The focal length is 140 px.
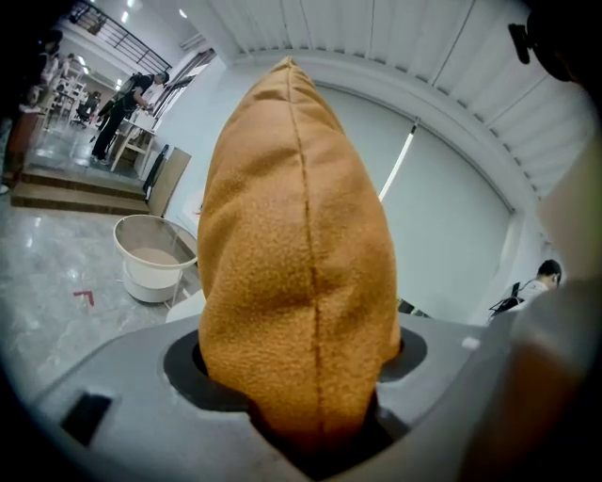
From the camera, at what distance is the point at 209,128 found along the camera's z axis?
131.3 cm

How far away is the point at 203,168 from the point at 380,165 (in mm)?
1864

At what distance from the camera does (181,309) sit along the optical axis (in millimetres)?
573

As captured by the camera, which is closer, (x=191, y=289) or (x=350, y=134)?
(x=191, y=289)

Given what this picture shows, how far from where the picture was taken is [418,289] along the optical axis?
105.9 cm

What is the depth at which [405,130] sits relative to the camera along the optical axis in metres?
1.063

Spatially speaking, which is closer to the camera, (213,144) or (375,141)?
(375,141)

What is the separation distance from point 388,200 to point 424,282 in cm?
84.4

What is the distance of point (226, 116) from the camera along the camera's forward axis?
49.65 inches

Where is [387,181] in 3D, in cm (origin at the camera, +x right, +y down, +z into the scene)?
(77.3, -50.5, 112.3)

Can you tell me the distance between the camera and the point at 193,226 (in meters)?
1.330

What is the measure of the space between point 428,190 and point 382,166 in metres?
0.507

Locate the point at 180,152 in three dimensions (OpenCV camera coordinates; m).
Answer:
(-1.666, -1.157, 1.423)

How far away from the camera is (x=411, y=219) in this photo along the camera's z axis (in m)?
1.081

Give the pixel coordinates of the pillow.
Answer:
(301,282)

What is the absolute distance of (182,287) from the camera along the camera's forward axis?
99.8 cm

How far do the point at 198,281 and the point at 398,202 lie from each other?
79.63 inches

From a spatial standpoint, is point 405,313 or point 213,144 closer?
point 405,313
